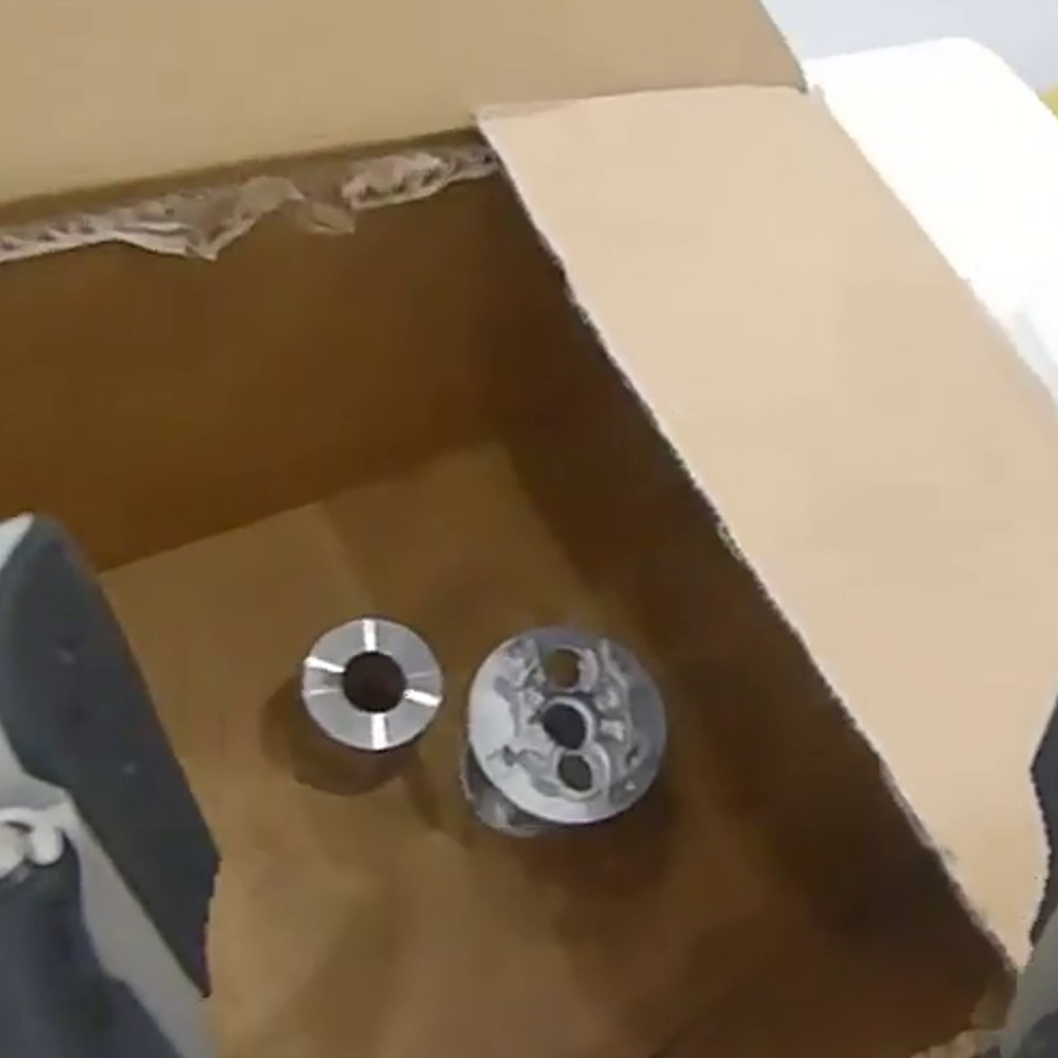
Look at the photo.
For the metal cylinder at 563,714, the width is 5.8 centimetres.
Along the camera's viewing axis, the metal cylinder at 563,714 is 29.6 centimetres out.
